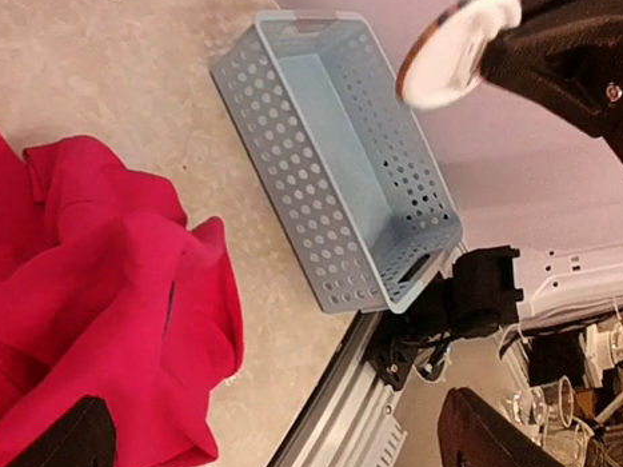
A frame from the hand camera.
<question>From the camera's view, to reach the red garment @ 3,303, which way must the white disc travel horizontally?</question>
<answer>Left.</answer>
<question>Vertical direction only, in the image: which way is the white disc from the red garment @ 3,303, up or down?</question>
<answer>Up.</answer>
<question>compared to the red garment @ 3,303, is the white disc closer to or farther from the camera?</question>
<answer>Closer.</answer>
